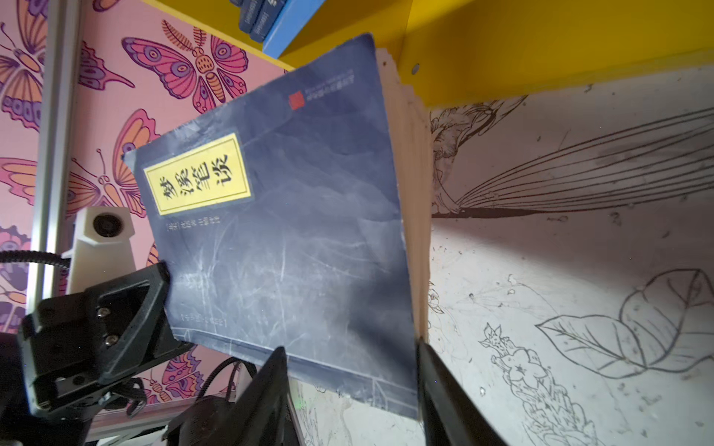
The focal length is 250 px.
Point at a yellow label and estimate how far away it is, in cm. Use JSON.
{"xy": [202, 178], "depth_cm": 14.2}
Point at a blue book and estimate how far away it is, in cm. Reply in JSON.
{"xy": [283, 28], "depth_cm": 16.3}
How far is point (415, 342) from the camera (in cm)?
9.2
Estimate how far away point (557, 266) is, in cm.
13.8
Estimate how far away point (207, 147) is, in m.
0.135
